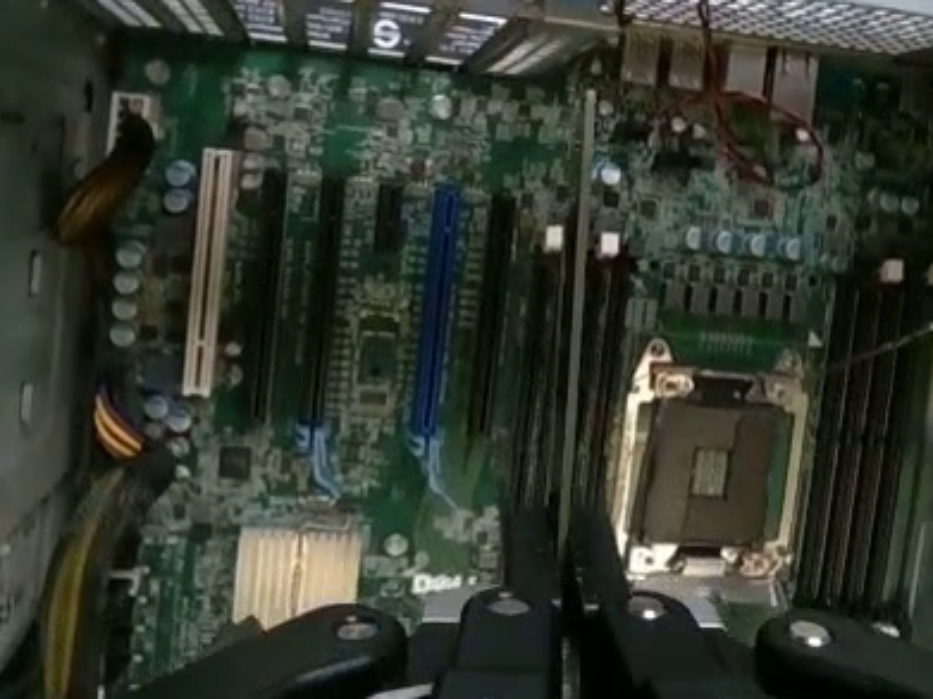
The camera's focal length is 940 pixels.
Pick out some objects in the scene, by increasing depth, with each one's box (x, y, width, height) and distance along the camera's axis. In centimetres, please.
yellow black cable bundle: [55, 110, 100, 136]; 26.7 cm
yellow black cable bundle: [93, 386, 55, 77]; 30.2 cm
white expansion slot: [181, 148, 60, 248]; 32.5 cm
black RAM slot: [248, 169, 41, 256]; 33.7 cm
black RAM slot: [372, 184, 34, 71]; 34.1 cm
black RAM slot: [298, 177, 48, 250]; 34.5 cm
blue expansion slot: [408, 186, 55, 308]; 34.6 cm
black RAM slot: [468, 196, 50, 241]; 34.8 cm

